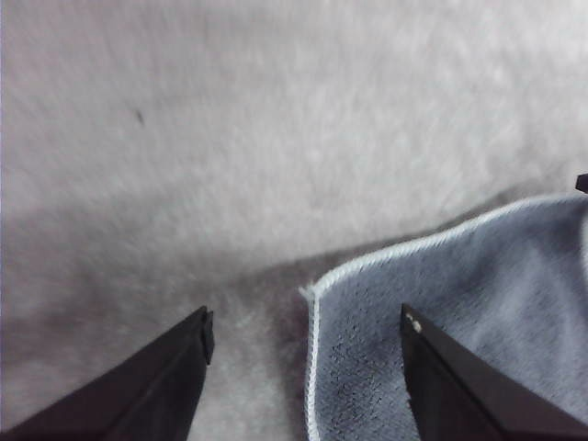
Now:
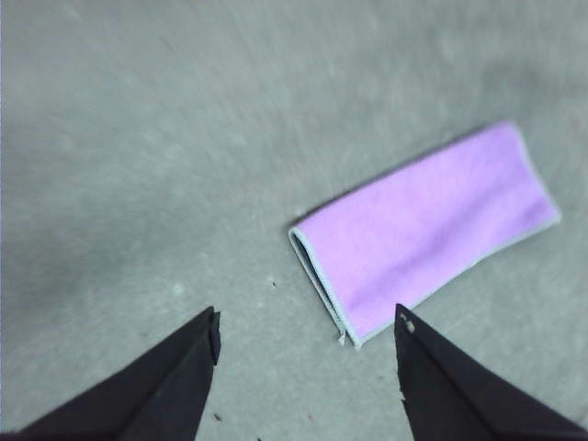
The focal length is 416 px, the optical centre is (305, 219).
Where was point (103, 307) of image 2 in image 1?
out of view
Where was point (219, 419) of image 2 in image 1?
out of view
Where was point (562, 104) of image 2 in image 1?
out of view
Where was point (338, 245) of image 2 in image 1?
out of view
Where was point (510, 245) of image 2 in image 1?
out of view
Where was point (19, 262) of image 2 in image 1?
out of view
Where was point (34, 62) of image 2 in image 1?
out of view
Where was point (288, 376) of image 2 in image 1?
out of view
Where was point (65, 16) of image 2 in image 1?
out of view
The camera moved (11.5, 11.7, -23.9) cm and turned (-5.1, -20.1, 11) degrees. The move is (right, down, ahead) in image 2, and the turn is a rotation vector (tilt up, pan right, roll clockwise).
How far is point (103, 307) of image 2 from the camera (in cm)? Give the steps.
In image 1: out of view, so can't triangulate
Depth by eye ≈ 34.0 cm
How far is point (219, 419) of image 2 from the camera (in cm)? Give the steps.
In image 1: out of view, so can't triangulate
Depth by eye ≈ 33.7 cm
